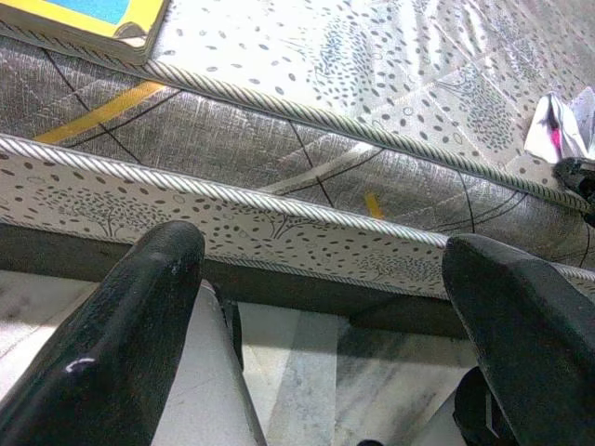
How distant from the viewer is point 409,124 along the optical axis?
29.5 centimetres

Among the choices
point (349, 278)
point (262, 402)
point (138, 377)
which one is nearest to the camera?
point (138, 377)

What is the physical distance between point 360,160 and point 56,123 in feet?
0.646

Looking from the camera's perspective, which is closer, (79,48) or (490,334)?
(490,334)

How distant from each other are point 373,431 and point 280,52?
597 mm

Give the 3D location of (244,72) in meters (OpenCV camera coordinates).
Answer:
(-0.038, -0.102, 0.252)

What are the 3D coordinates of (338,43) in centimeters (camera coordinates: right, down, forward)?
(3.1, -14.6, 30.2)

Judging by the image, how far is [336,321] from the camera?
0.665 meters

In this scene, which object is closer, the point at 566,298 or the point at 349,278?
the point at 566,298

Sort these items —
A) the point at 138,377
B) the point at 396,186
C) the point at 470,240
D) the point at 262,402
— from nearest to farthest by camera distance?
the point at 138,377
the point at 470,240
the point at 396,186
the point at 262,402

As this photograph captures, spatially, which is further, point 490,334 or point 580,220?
point 580,220

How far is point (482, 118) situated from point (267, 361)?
18.03 inches

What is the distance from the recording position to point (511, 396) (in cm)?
7.3

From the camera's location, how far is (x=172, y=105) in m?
0.233

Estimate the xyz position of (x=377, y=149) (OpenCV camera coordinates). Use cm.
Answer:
(5.6, -5.5, 27.5)

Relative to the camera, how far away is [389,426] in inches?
24.96

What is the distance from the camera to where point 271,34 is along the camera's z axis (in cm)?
28.0

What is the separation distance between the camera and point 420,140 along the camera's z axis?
29.3cm

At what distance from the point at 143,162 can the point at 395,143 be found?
0.177 meters

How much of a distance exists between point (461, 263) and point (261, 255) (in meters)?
0.297

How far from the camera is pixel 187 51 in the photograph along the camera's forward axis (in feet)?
0.796

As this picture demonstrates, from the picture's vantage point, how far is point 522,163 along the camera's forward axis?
334mm

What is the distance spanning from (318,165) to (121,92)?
0.437 feet
